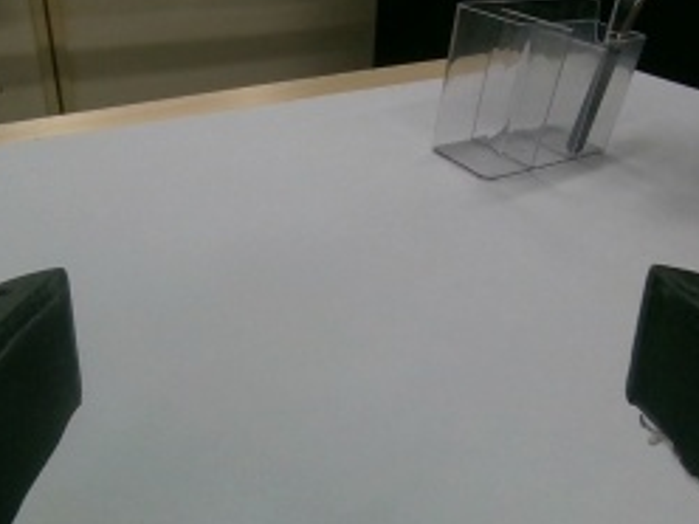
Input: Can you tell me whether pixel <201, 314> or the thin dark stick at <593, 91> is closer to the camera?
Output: pixel <201, 314>
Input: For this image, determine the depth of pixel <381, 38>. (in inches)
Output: 58.4 inches
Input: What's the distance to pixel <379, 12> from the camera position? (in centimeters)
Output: 145.9 centimeters
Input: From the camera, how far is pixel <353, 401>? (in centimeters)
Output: 23.6 centimeters
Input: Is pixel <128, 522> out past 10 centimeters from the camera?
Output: yes
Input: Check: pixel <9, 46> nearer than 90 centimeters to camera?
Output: no
